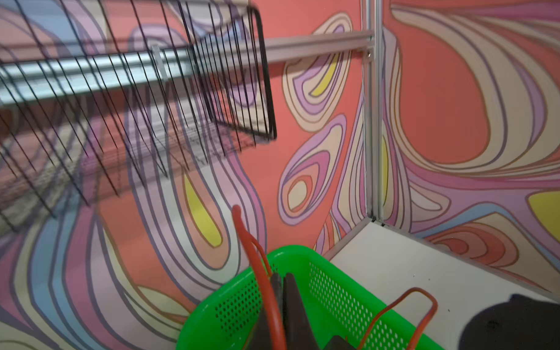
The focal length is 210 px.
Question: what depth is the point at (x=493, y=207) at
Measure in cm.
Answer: Depth: 41.9 cm.

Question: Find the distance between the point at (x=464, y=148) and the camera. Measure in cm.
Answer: It's about 41.8 cm away.

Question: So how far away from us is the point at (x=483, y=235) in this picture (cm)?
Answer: I'd say 45.3 cm.

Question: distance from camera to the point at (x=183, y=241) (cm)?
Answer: 33.4 cm, roughly.

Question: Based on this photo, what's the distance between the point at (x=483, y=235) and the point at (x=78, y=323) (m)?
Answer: 0.734 m or so.

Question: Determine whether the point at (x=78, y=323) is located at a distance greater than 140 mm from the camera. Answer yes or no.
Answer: yes

